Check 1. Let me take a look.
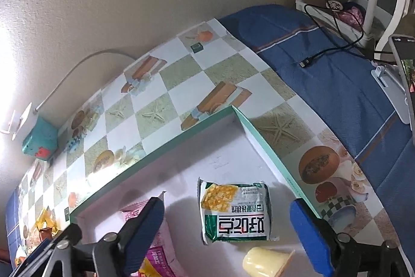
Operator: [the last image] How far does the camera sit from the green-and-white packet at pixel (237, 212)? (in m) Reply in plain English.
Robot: Roughly 0.160 m from the viewpoint.
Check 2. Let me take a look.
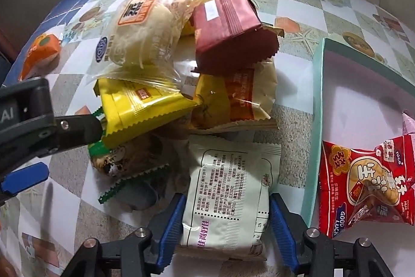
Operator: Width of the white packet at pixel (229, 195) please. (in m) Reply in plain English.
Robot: Around 0.049 m, I'd say.
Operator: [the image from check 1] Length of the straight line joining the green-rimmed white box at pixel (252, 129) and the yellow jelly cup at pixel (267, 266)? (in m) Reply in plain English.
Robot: ~0.136 m
